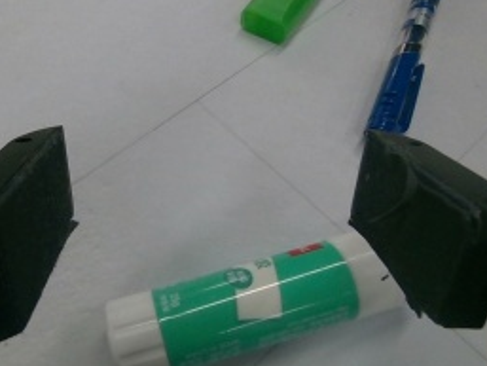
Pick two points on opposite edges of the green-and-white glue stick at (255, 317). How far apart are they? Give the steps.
True size ~ 2.3 cm
Edges: (240, 266), (264, 346)
Apparent size = sqrt((264 - 240)**2 + (346 - 266)**2) = 84 px
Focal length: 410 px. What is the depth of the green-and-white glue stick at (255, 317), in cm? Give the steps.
Distance from the camera = focal length * true size / apparent size = 410 * 2.3 / 84 = 11.2 cm
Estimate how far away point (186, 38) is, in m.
0.199
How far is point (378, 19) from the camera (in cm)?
20.2
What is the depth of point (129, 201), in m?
0.158
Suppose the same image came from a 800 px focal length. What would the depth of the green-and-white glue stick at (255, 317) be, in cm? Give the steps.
Distance from the camera = focal length * true size / apparent size = 800 * 2.3 / 84 = 21.9 cm
